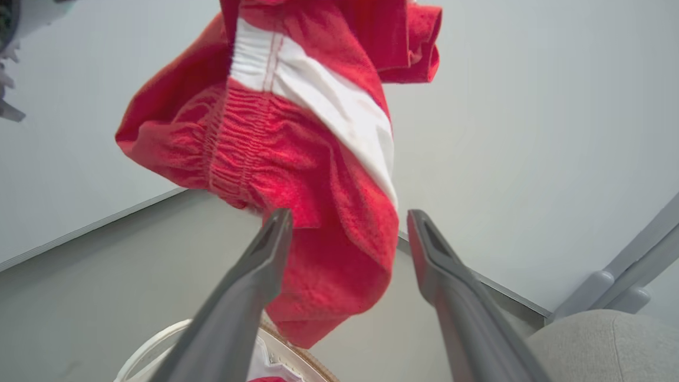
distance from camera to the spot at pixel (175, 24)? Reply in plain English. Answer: Approximately 717 mm.
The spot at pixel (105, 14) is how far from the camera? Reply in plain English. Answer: It's roughly 600 mm from the lens.
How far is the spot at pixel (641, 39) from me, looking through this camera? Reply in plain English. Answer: Its depth is about 485 mm.
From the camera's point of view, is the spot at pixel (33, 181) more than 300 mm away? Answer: yes
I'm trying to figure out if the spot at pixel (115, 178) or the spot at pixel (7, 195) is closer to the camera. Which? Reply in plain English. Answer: The spot at pixel (7, 195) is nearer.
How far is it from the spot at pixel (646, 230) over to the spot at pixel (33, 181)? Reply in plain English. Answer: Just about 1269 mm.
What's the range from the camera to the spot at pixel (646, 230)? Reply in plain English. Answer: The camera is 565 mm from the spot at pixel (646, 230).
